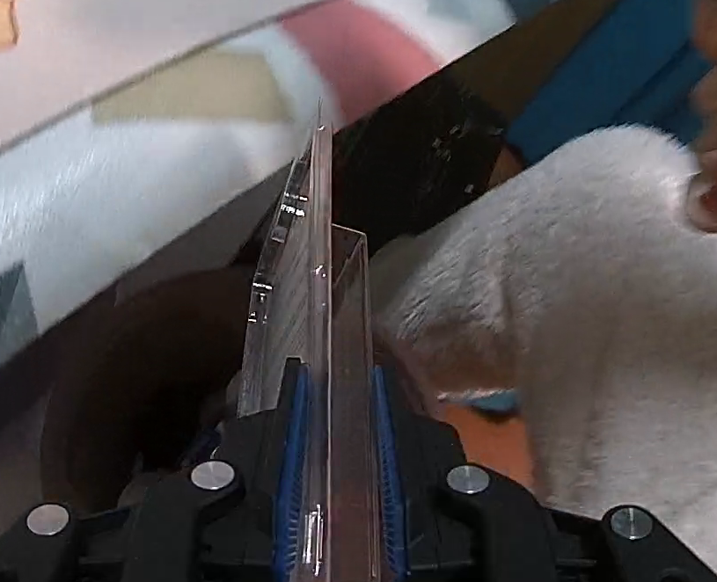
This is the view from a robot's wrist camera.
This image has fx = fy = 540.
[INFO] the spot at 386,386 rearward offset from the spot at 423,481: 2.7 cm
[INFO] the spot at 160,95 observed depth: 19.7 cm
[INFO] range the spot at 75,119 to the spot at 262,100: 8.0 cm
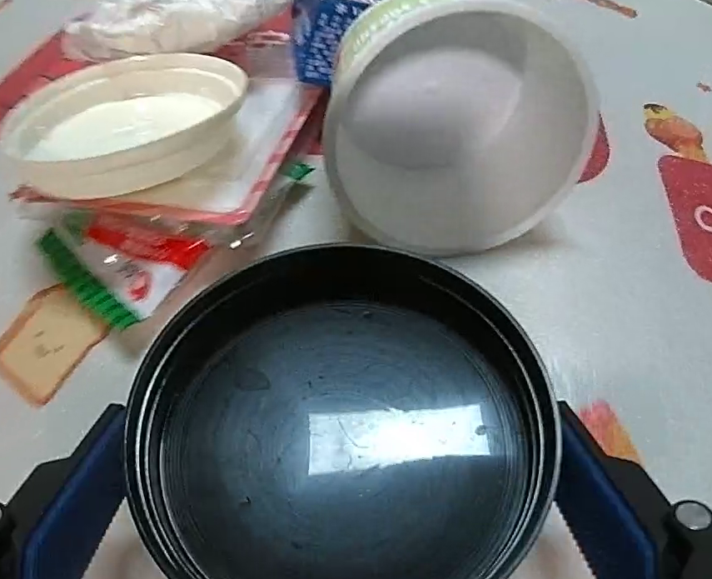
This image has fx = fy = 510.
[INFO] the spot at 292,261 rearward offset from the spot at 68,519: 5.0 cm
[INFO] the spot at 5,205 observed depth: 20.0 cm
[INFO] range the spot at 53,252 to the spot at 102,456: 10.7 cm
